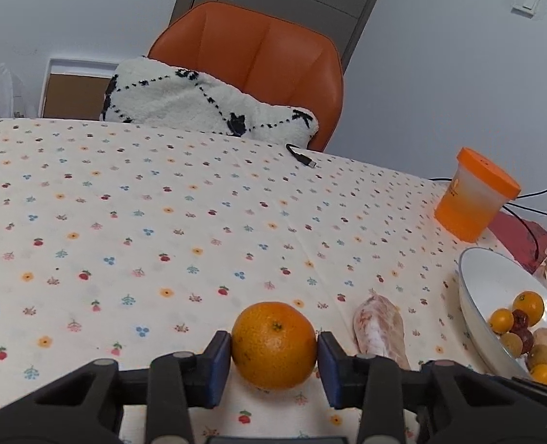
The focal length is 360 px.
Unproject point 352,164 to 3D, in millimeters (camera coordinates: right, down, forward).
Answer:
(117, -88, 526)

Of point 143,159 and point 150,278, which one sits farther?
point 143,159

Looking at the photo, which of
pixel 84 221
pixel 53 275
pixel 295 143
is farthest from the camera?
pixel 295 143

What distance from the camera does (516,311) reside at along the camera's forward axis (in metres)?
0.299

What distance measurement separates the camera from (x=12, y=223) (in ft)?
0.682

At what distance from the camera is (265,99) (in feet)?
2.873

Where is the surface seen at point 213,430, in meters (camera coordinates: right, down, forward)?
(-0.029, 0.100, 0.151)

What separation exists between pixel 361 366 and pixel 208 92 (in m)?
0.740

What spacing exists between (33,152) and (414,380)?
13.67 inches

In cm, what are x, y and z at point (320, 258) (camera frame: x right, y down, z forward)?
(3.9, 3.0, 29.9)

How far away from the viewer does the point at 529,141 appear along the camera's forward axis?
0.877 meters

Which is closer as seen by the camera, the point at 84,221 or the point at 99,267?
the point at 99,267

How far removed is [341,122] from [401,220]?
1441 millimetres

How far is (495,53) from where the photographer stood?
968 mm

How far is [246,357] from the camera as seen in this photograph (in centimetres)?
14.5

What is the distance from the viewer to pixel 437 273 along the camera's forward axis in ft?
1.146

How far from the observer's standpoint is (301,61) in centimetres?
83.9

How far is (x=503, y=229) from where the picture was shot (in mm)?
579

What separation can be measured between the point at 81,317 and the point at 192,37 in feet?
2.589

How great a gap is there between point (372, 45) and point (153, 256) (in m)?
1.686

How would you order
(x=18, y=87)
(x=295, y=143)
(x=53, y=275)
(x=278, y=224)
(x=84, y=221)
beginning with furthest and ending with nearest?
1. (x=18, y=87)
2. (x=295, y=143)
3. (x=278, y=224)
4. (x=84, y=221)
5. (x=53, y=275)

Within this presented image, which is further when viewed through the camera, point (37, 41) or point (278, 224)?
point (37, 41)

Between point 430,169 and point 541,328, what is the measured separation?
40.45 inches
